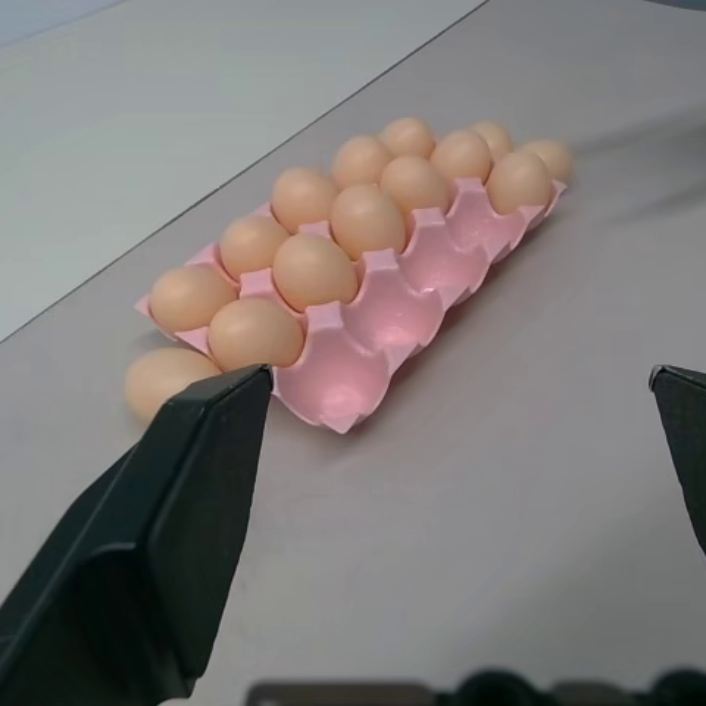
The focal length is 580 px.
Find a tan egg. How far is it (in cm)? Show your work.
Location: (163, 371)
Edges: (127, 401), (197, 353)
Apparent span = sqrt((197 - 127)^2 + (401 - 353)^2) = 85 px
True span ≈ 3.6 cm
Distance from the camera = focal length * true span / apparent span = 580 * 3.6 / 85 = 24.6 cm
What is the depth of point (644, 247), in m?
0.356
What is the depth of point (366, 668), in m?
0.200
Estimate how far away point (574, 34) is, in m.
0.587
